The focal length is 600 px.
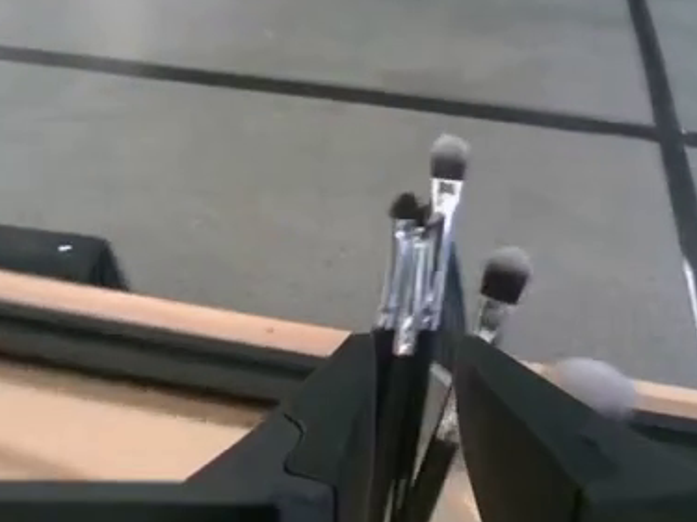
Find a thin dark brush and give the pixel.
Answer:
(407, 287)

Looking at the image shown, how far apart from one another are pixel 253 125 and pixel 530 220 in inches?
31.45

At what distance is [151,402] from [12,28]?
219.8cm

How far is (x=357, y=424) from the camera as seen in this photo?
74mm

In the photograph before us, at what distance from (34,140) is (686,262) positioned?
67.10 inches

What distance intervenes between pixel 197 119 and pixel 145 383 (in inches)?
61.77

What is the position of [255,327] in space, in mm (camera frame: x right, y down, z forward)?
(-40, 29, 260)

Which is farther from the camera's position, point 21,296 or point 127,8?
point 127,8

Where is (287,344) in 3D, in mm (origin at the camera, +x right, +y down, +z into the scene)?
(-25, 34, 251)

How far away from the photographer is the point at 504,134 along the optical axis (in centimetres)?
169.2

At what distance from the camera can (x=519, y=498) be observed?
7.5 cm

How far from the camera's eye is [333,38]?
199.6 cm

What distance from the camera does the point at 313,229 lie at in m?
1.458

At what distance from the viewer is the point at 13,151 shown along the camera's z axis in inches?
63.67

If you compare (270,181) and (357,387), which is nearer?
(357,387)

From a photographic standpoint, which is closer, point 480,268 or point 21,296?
point 21,296

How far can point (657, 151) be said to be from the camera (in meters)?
1.662

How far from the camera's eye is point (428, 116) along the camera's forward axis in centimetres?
174.5
